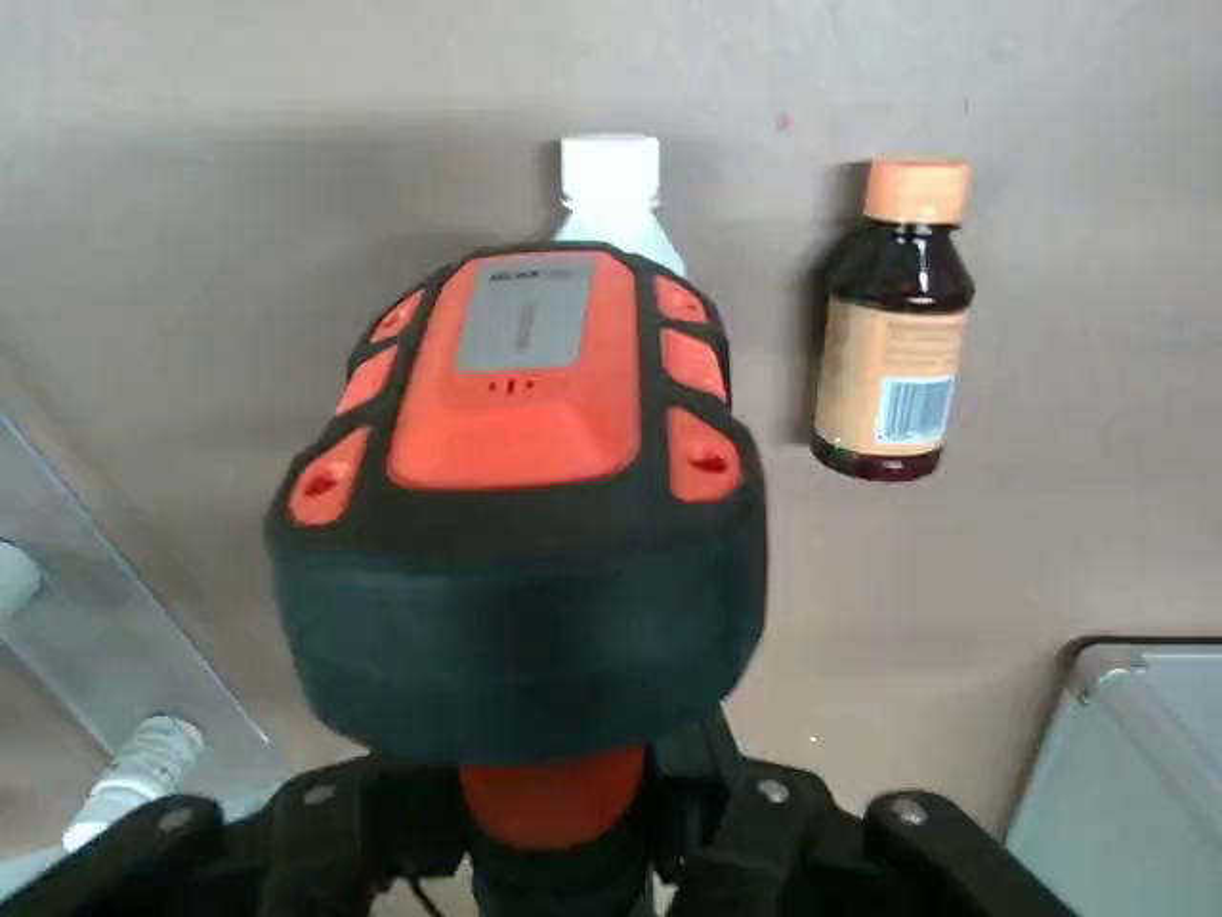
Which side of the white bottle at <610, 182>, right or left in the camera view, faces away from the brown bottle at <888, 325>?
left
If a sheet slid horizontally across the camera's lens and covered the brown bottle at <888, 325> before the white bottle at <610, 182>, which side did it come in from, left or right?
right
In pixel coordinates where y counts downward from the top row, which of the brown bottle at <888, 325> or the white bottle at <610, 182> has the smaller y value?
the white bottle
